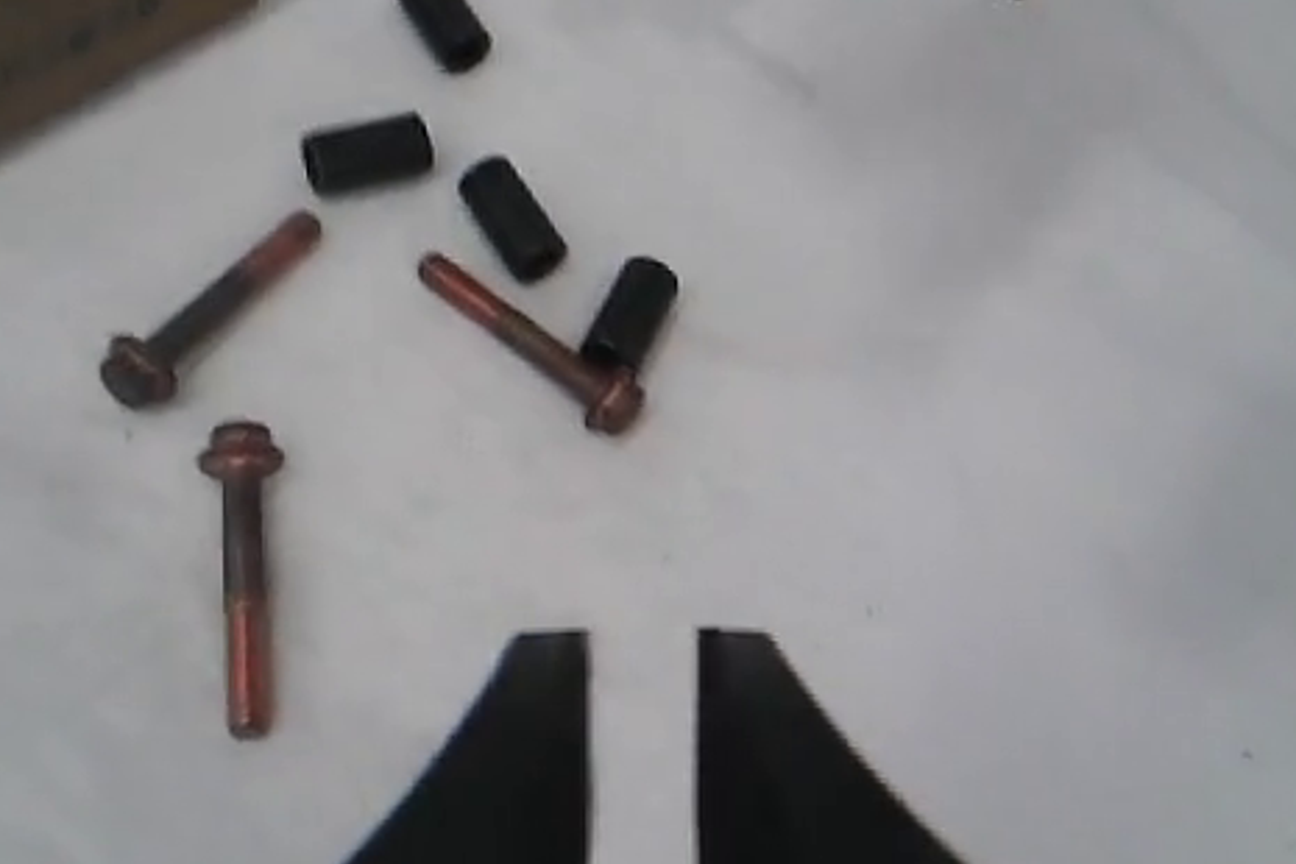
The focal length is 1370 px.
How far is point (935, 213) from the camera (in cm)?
45.0
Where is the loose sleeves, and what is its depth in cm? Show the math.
Pixel: (511, 221)
Edges: (474, 168), (550, 275)
Size in pixels = √((550 − 474)² + (275 − 168)²) = 131 px
Actual size ≈ 3.8 cm
Distance from the camera = focal length × actual size ÷ size in pixels = 1370 × 3.8 ÷ 131 = 39.7 cm
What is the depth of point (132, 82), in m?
0.410
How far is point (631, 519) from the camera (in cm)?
37.1
